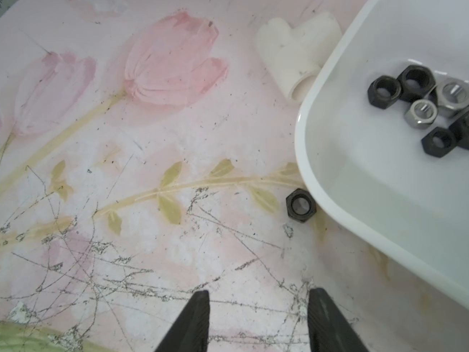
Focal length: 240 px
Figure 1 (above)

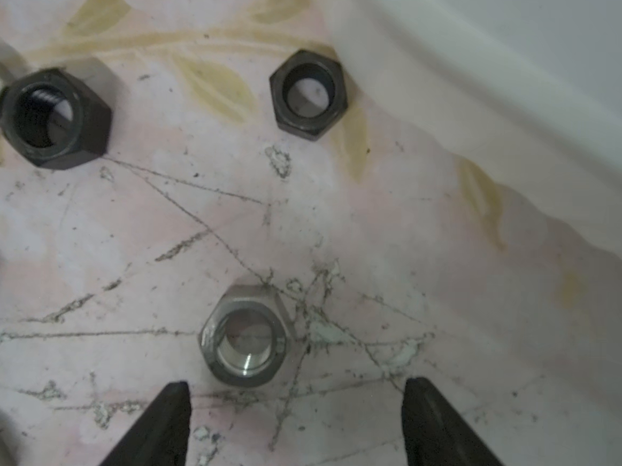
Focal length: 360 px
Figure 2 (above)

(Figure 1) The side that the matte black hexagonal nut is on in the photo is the right.
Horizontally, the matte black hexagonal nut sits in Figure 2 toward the left.
